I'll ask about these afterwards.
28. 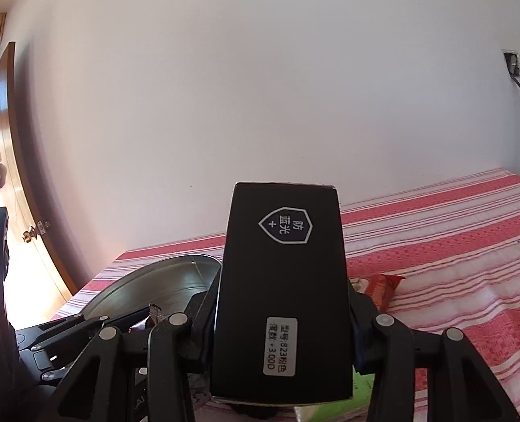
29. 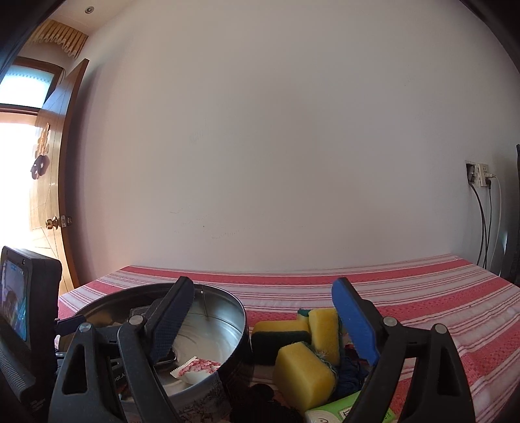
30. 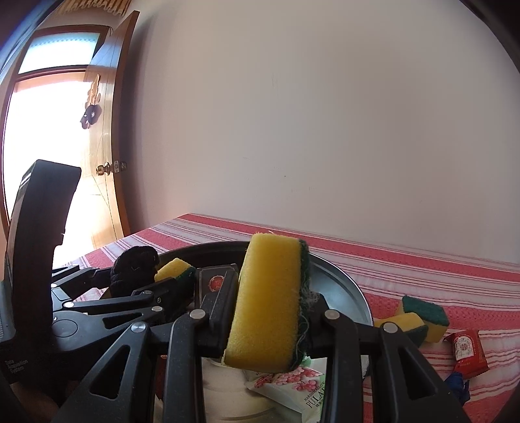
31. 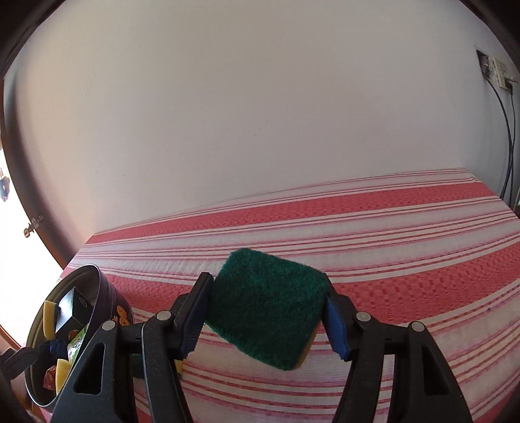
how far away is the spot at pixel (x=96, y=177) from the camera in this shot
roughly 42.5 centimeters
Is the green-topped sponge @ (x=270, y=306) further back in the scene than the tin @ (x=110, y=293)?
no
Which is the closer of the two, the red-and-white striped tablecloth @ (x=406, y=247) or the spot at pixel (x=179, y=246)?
the red-and-white striped tablecloth @ (x=406, y=247)
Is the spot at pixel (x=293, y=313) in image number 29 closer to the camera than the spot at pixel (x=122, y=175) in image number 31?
yes
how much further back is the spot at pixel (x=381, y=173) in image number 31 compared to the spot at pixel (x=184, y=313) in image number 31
roughly 24.8 centimeters
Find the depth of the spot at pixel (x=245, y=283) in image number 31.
roughly 10.5 centimeters
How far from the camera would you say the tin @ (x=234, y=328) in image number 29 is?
roughly 26.6 centimeters
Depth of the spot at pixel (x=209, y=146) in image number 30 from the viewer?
roughly 58.9 centimeters
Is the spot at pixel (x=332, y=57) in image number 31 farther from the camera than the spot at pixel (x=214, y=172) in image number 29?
no
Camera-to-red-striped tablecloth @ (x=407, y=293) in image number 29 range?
roughly 31.7 centimeters
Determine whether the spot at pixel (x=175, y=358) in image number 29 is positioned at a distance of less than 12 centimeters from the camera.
no
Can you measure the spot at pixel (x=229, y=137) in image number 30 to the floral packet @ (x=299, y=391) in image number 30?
roughly 59.3 centimeters
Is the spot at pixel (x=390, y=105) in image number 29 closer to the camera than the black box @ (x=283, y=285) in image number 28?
no
